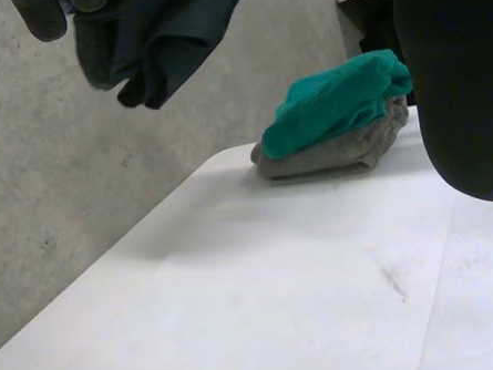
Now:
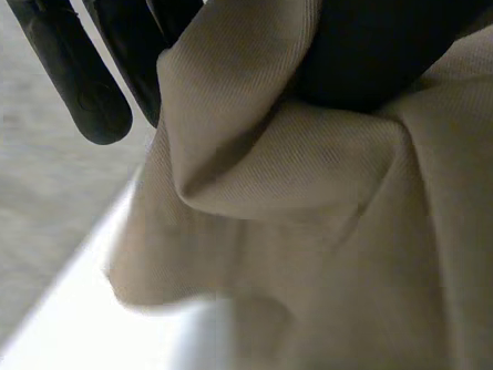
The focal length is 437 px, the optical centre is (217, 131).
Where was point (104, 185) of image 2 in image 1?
[9, 318]
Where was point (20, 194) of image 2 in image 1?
out of view
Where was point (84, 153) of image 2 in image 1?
[1, 288]
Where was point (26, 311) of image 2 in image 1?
out of view
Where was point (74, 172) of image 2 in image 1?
out of view
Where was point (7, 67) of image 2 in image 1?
out of view
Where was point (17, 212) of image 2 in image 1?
out of view
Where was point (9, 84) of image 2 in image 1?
out of view
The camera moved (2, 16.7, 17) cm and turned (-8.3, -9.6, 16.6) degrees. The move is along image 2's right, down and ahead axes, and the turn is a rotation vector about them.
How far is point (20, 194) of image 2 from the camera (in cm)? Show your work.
In image 1: out of view, so can't triangulate
Depth ≈ 46.0 cm
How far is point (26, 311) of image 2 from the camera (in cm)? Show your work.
In image 1: out of view, so can't triangulate
Depth ≈ 43.3 cm
